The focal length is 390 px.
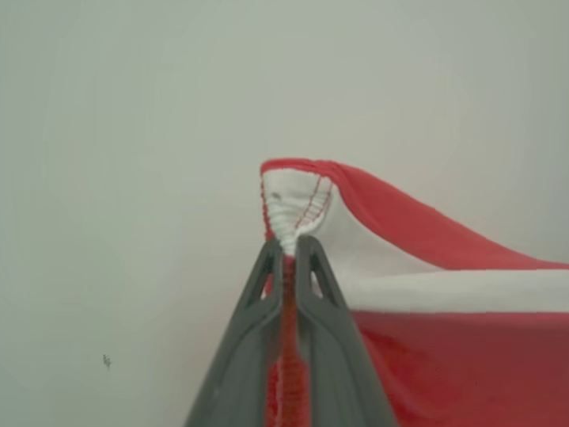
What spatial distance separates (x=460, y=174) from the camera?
369 millimetres

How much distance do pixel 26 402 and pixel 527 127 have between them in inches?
18.22

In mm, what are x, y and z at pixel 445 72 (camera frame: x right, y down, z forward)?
(140, -123, 342)

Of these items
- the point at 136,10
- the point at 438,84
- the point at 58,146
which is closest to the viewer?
the point at 58,146

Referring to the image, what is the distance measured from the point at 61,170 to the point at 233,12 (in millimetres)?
157

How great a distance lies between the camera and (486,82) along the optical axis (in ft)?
1.15

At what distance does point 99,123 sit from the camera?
0.22 m

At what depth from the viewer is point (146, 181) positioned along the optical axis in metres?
0.23

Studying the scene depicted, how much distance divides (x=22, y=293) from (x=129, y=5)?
0.641 ft

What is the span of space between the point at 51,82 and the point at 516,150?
387mm

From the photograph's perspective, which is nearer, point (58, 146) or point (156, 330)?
point (58, 146)

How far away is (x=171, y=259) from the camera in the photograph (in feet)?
0.82

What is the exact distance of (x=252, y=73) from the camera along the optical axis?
0.872 feet

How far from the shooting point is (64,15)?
247 millimetres

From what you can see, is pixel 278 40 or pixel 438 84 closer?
pixel 278 40

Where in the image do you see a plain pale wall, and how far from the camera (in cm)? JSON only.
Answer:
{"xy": [15, 134], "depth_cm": 20.4}

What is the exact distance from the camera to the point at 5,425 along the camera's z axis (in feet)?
0.75

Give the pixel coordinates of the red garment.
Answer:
(489, 380)

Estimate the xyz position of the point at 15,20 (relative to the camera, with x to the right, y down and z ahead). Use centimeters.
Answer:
(-16.5, -11.8, 23.6)
